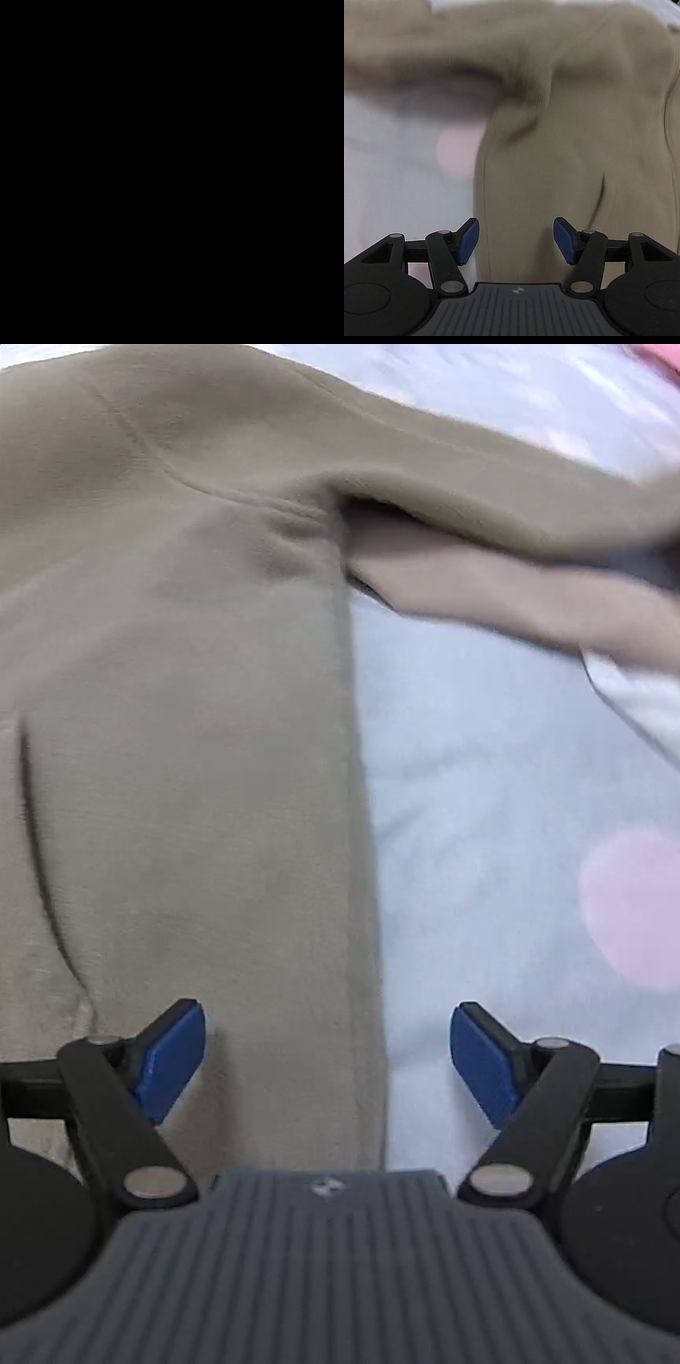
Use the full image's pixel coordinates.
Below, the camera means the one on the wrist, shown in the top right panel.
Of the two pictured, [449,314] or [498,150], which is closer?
[449,314]

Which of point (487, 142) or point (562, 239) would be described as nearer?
point (562, 239)

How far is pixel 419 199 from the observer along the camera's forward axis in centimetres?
18.7

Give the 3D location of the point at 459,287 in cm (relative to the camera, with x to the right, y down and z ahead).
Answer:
(-1.7, 3.7, 6.0)

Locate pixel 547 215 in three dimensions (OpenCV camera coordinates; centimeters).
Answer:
(3.2, 4.2, 18.9)

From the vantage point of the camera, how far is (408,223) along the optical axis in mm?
179

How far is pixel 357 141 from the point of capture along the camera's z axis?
197 mm

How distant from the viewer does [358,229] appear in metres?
0.171

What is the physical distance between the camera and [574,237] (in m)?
0.101

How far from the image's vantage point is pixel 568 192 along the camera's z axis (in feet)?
0.643

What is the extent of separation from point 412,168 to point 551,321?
18.7cm

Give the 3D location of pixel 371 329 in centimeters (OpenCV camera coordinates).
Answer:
(-3.6, 4.0, 3.5)

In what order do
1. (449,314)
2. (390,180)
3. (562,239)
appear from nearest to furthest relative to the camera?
1. (449,314)
2. (562,239)
3. (390,180)

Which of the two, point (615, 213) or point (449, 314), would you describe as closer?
point (449, 314)

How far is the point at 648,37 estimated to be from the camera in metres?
0.214

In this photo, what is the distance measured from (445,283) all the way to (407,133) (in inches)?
7.24

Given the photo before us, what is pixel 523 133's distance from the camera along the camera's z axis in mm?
211

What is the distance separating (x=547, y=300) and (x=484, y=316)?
0.059 ft

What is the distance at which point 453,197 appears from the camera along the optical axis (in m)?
0.193

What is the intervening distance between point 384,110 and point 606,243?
0.805ft

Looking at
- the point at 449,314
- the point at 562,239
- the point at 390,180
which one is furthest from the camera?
the point at 390,180

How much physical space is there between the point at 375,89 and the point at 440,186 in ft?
0.507

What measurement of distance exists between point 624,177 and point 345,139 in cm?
31.2
